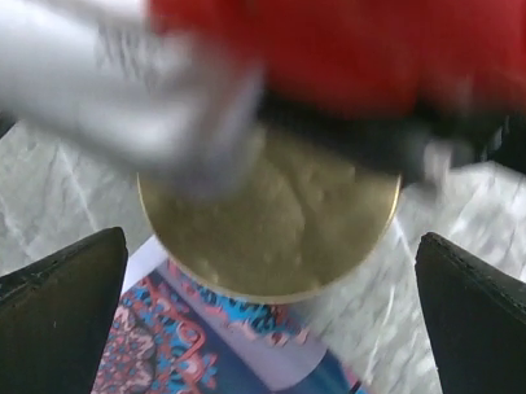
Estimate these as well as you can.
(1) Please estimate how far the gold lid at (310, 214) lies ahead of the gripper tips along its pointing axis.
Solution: approx. 0.9 centimetres
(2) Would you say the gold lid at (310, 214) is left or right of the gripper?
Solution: right
